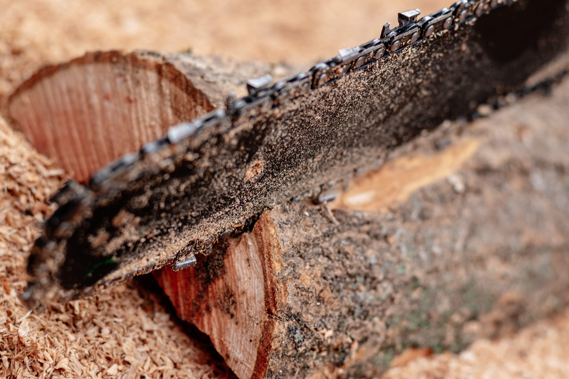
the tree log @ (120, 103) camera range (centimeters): 30
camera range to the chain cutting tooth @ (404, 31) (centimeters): 26
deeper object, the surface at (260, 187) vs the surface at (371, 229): surface at (371, 229)
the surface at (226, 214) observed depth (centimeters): 26
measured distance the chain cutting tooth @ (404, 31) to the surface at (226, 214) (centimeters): 12
